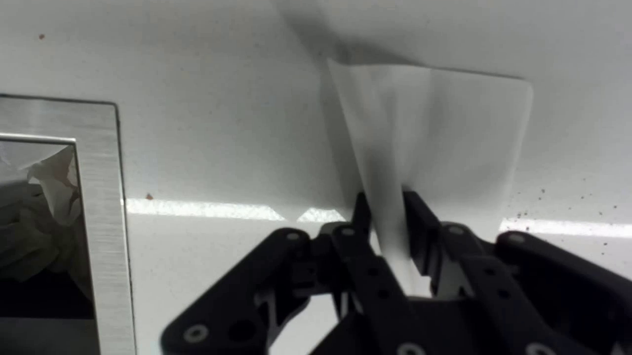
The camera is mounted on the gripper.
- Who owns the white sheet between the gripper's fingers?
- Can't tell from the photo.
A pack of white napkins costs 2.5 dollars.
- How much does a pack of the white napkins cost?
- A pack of white napkins costs 2.5 dollars.
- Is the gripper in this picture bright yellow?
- No, the gripper is black.
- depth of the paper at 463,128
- 0.16 m or so.
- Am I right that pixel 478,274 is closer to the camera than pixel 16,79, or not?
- yes
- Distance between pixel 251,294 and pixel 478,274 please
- Best guess: 0.06 m.
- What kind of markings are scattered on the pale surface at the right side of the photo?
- There are small dark specks scattered on it.
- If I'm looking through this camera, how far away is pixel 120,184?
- About 0.16 m from the camera.
